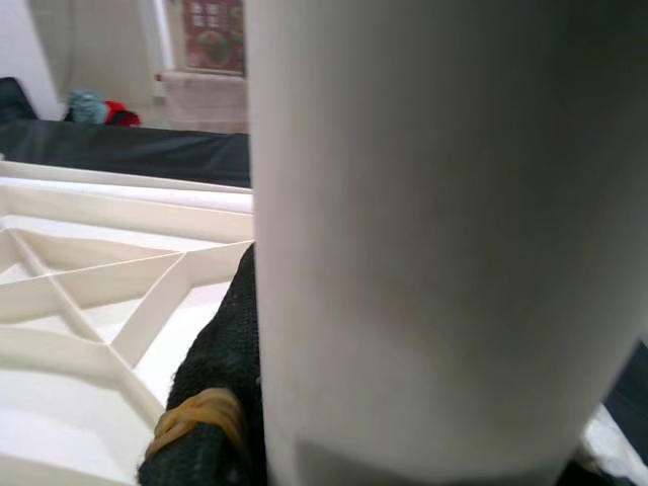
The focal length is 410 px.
**From the camera, how far is point (64, 446)? [meters]**
From the lens, point (64, 446) is about 0.201 m away.

**What is the distance between point (141, 417) and point (581, 299), measured point to point? [meters]**
The Euclidean distance from point (141, 417) to point (581, 299) measures 0.227 m.

**Camera distance of point (70, 225)? [meters]**
The picture puts point (70, 225) at a depth of 0.364 m.

**Depth to point (105, 370), please. [meters]**
The estimated depth of point (105, 370) from the camera is 0.236 m.

**Point (425, 39) is how far from the camera? [meters]**
Point (425, 39) is at a depth of 0.045 m.

**Looking at this photo, what's the depth of point (76, 400)? [meters]**
Looking through the camera, point (76, 400) is about 0.223 m away.

